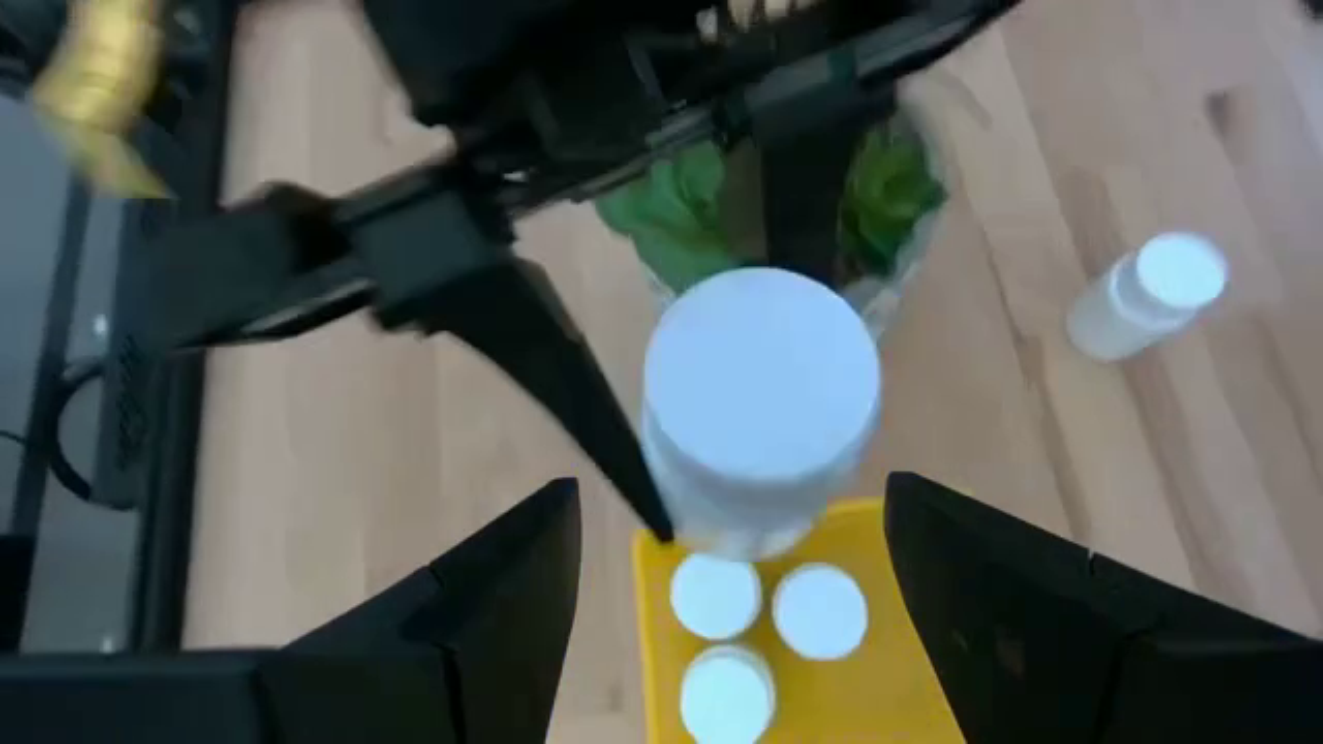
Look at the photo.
Prompt: Give your best guess for how wide the bottle near (x=1164, y=282) is. No need to be exact.
Response: 41 millimetres wide.

Prompt: I'm wondering how far the bright yellow shallow plastic basket near (x=860, y=699) is from the bottle near (x=1164, y=282). No need to be exact.
Response: Close to 235 millimetres.

